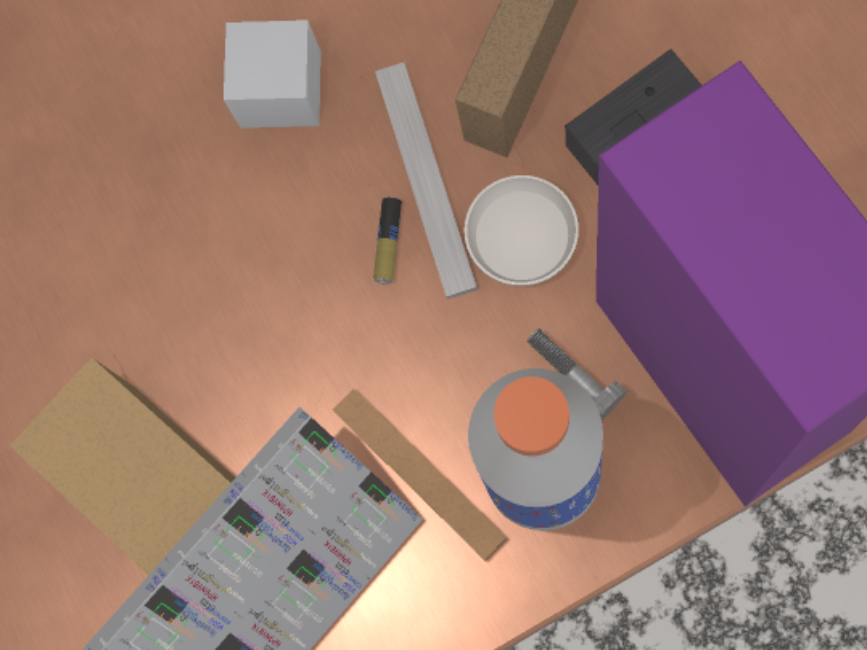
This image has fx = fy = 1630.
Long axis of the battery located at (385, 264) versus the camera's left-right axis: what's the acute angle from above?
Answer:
84°
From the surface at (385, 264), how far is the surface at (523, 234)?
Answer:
7.4 centimetres
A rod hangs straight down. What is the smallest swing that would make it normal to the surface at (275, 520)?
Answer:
54°
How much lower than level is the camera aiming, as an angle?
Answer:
76°
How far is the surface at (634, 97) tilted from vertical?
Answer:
90°
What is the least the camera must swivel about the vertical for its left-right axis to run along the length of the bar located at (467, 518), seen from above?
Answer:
45°
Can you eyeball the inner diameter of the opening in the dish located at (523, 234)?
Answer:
5.6 centimetres
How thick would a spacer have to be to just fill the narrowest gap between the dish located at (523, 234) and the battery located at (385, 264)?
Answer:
3.5 centimetres
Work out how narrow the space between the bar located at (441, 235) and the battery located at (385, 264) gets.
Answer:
0.7 centimetres
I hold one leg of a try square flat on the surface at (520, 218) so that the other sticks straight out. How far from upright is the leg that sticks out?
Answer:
0°
